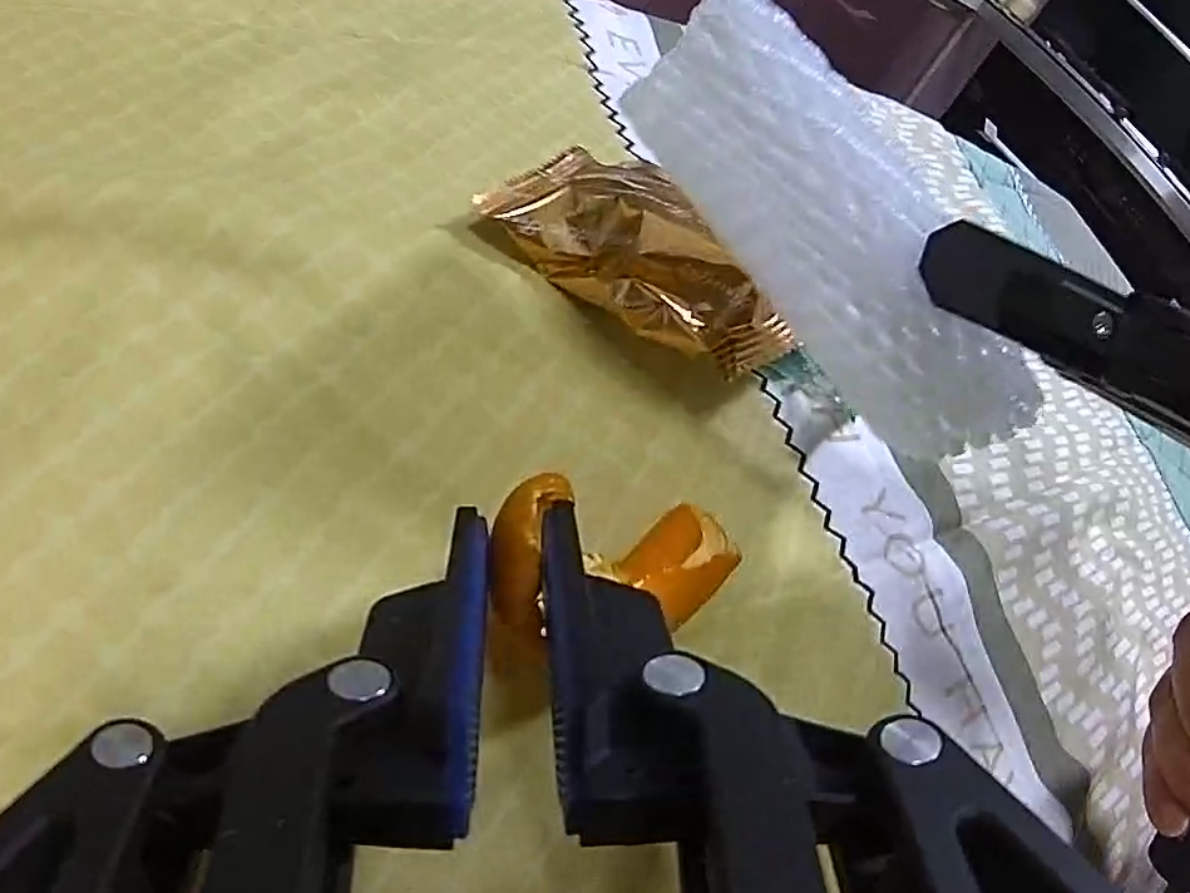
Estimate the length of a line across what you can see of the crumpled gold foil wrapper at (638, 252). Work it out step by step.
Physical size ~ 9.5 cm
Edges: (528, 171), (781, 357)
Size in pixels = sqrt((781 - 528)**2 + (357 - 171)**2) = 314 px
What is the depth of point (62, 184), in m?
0.170
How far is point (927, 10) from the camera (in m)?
1.289
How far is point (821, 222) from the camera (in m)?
0.137
